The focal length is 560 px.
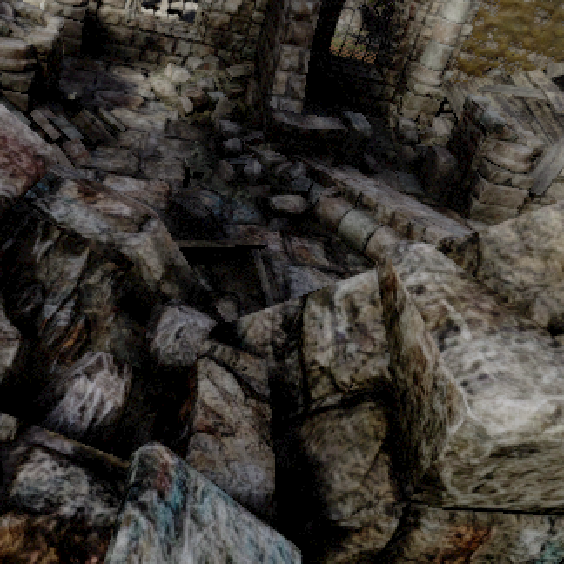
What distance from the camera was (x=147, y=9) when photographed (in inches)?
737

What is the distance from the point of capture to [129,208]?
80.3 inches

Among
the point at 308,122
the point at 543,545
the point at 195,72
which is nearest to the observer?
the point at 543,545

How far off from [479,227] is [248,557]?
38.2 ft

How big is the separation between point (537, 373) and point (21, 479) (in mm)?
1389

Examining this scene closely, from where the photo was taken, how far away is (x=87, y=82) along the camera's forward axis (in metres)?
12.2

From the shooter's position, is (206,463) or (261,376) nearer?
(206,463)

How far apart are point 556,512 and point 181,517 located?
4.40 ft

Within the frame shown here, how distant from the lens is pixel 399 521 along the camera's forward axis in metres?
1.92

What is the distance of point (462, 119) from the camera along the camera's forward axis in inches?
486

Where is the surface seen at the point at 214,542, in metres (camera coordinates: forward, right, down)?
(1.22, -0.14, 0.50)

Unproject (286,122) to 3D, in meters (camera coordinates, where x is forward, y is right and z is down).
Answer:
(10.87, 0.07, -3.26)

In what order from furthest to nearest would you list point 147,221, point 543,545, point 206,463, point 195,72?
point 195,72
point 543,545
point 147,221
point 206,463

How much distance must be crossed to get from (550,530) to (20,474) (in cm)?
175

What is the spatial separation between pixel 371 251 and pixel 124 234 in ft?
26.1

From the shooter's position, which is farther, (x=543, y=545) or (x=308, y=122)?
(x=308, y=122)

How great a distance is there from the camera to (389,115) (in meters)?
16.2

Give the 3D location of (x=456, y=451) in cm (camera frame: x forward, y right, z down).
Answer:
(170, 48, 45)

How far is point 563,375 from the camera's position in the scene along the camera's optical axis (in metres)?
1.78

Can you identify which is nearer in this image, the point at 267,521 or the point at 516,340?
the point at 267,521

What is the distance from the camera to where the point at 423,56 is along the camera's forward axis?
593 inches

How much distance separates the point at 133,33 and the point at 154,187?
6.67 meters

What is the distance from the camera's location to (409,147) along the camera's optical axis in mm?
13362
